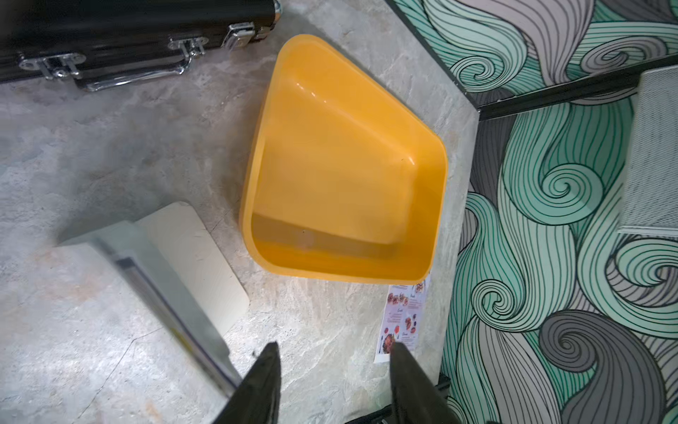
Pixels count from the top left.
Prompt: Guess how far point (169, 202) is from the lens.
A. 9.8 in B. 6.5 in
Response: A. 9.8 in

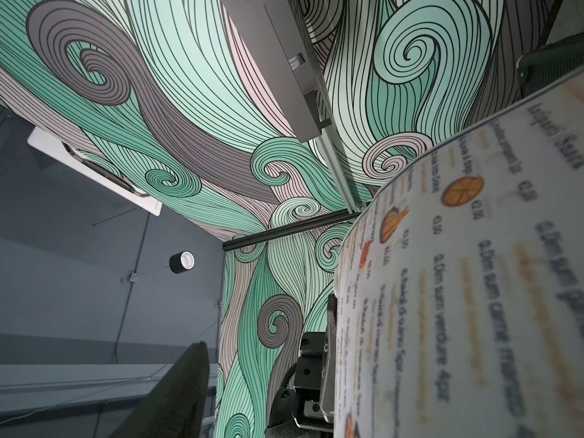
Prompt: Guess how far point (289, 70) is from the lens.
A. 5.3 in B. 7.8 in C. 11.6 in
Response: C. 11.6 in

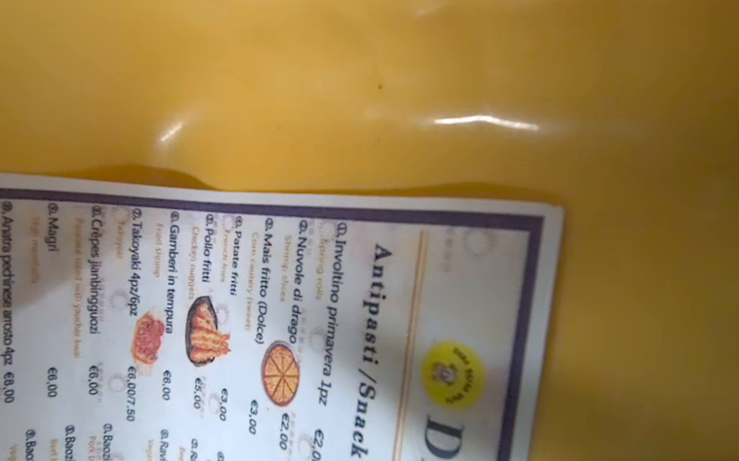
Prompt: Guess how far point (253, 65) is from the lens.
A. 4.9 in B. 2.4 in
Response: A. 4.9 in

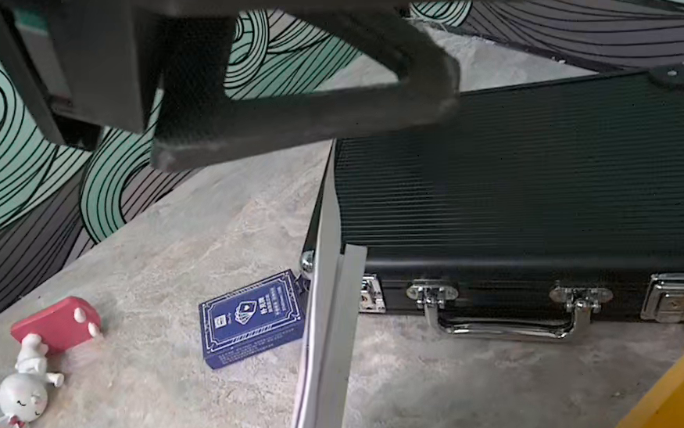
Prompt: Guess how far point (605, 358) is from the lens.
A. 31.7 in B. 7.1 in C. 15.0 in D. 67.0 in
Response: C. 15.0 in

